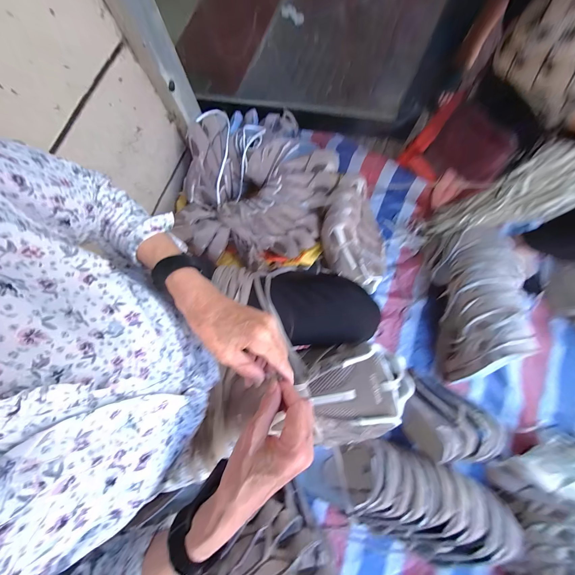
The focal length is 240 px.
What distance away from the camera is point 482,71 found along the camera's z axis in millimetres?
570

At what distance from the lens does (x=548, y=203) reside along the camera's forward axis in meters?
0.585

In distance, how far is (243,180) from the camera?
79.3 centimetres

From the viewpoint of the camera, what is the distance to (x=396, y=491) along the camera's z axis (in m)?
0.578

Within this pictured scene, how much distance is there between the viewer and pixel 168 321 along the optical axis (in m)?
0.283

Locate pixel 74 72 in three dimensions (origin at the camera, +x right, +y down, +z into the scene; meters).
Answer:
(-0.403, -0.407, 0.464)

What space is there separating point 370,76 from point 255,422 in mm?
1306

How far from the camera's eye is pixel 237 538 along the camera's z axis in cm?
49.3

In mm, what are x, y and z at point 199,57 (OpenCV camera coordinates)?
(-303, -795, 847)

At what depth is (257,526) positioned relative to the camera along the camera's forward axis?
50.0 centimetres

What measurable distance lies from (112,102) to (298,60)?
86.8 centimetres

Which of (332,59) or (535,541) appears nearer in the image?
(535,541)

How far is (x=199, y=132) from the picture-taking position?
0.727 m

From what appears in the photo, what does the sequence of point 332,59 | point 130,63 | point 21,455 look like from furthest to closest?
point 332,59
point 130,63
point 21,455

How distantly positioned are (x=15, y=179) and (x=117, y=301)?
0.120m

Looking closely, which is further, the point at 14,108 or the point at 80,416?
the point at 14,108

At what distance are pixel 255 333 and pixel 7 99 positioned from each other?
55.3 cm

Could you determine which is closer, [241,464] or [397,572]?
[241,464]

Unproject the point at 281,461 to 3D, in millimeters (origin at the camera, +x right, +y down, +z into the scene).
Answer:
(-6, 162, 228)

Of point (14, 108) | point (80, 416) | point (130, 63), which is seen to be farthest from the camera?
point (130, 63)

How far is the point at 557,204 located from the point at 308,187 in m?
0.616

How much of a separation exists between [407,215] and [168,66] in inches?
33.29

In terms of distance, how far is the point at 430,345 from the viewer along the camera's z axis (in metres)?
0.814
